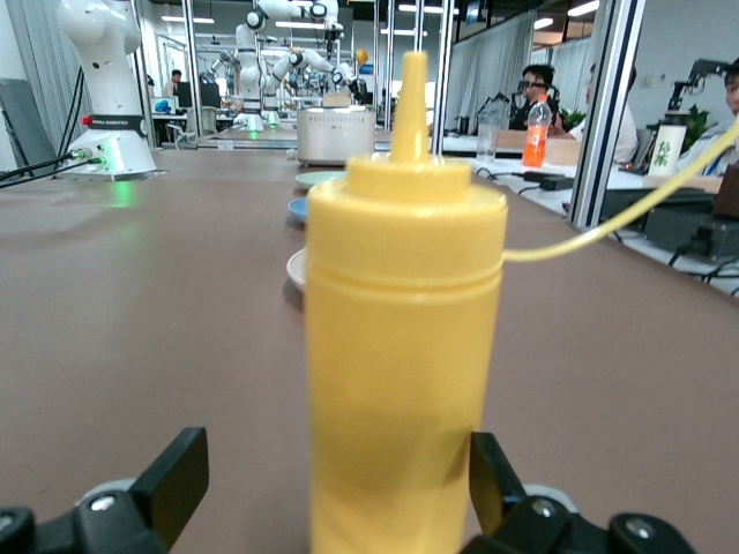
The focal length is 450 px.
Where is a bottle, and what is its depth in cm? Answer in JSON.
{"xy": [404, 264], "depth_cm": 10.9}
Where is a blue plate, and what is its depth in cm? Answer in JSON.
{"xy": [298, 207], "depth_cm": 76.5}
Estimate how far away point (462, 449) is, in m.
0.140
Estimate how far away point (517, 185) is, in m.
1.229
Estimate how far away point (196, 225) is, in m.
0.711
